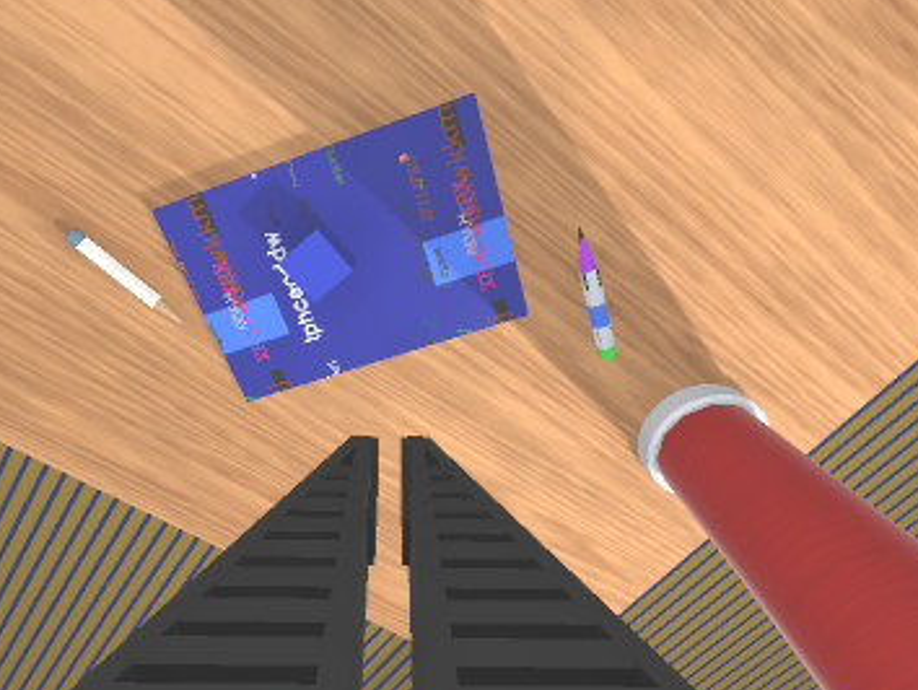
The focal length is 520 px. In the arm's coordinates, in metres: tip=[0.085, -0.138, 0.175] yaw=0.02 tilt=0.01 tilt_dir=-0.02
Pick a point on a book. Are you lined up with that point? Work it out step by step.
Book: pixel (398, 239)
Going straight down, the gripper lands at: (389, 253)
Offset right in the image ≈ 0.006 m
Offset up in the image ≈ 0.009 m
Image right, in the arm's axes = (cos(yaw), sin(yaw)) = (cos(0.02), sin(0.02)) = (1.000, 0.020)
Image up, in the arm's axes = (-sin(yaw), cos(yaw)) = (-0.020, 1.000)
Move = offset right * image right + offset up * image up = 0.006 * (1.000, 0.020) + 0.009 * (-0.020, 1.000) = (0.006, 0.009) m
New position = tip + move = (0.085, -0.138) + (0.006, 0.009) = (0.091, -0.129) m
Distance to move = sqrt(0.006^2 + 0.009^2) = 0.011 m
Lined up (within 0.02 m)? 0.011 < 0.02, so yes
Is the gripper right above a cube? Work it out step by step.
Cube: pixel (317, 263)
Going straight down, the gripper lands at: (389, 253)
Offset right in the image ≈ -0.042 m
Offset up in the image ≈ 0.001 m
Image right, in the arm's axes = (cos(yaw), sin(yaw)) = (cos(0.02), sin(0.02)) = (1.000, 0.020)
Image up, in the arm's axes = (-sin(yaw), cos(yaw)) = (-0.020, 1.000)
Move = offset right * image right + offset up * image up = -0.042 * (1.000, 0.020) + 0.001 * (-0.020, 1.000) = (-0.042, 0.000) m
New position = tip + move = (0.085, -0.138) + (-0.042, 0.000) = (0.043, -0.138) m
Distance to move = sqrt((-0.042)^2 + 0.000^2) = 0.042 m
Lined up (within 0.02 m)? 0.042 >= 0.02, so no
